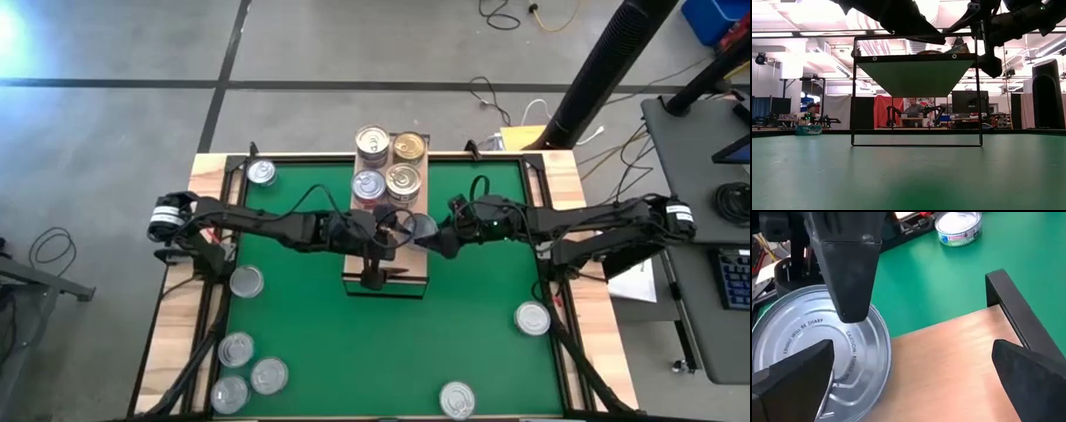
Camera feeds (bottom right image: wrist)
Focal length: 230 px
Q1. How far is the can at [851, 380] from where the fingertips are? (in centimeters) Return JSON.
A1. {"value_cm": 5.3}

